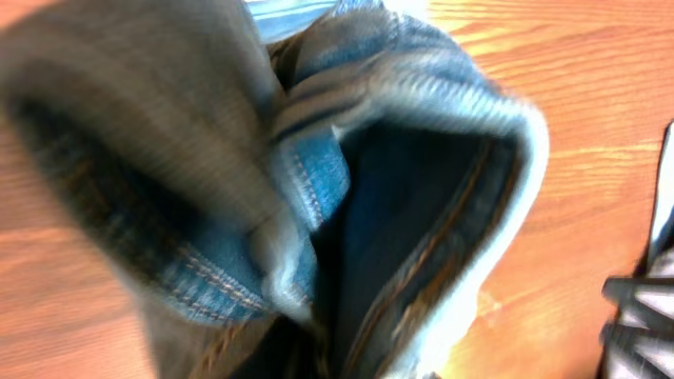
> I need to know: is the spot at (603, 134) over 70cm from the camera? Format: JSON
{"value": false}
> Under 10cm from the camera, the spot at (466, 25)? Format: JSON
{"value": false}
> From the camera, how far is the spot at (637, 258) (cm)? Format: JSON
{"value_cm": 46.0}
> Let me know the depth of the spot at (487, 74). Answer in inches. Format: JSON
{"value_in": 11.7}
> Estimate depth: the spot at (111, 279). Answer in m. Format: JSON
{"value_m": 0.238}
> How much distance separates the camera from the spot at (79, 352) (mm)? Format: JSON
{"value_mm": 245}
